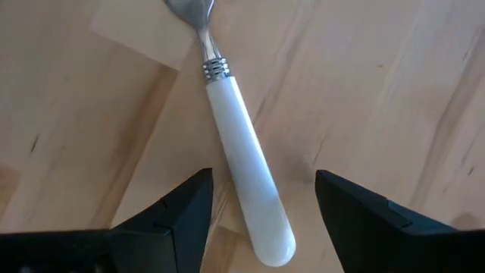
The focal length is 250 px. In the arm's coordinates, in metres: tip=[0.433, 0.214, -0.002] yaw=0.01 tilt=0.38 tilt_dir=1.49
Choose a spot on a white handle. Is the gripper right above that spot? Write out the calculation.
White handle: pixel (263, 211)
Spot straight below the gripper: (270, 178)
Gap right in the picture ≈ -0.004 m
Gap up in the picture ≈ -0.013 m
Picture right, in the arm's axes = (cos(yaw), sin(yaw)) = (cos(0.01), sin(0.01)) = (1.000, 0.010)
Picture up, in the arm's axes = (-sin(yaw), cos(yaw)) = (-0.010, 1.000)
Move = gap right × picture right + gap up × picture up = -0.004 × (1.000, 0.010) + (-0.013) × (-0.010, 1.000) = (-0.004, -0.013) m
Target = tip + move = (0.433, 0.214) + (-0.004, -0.013) = (0.429, 0.201) m
Distance to move = √((-0.004)² + (-0.013)²) = 0.014 m
Lined up (within 0.02 m)? 0.014 < 0.02, so yes
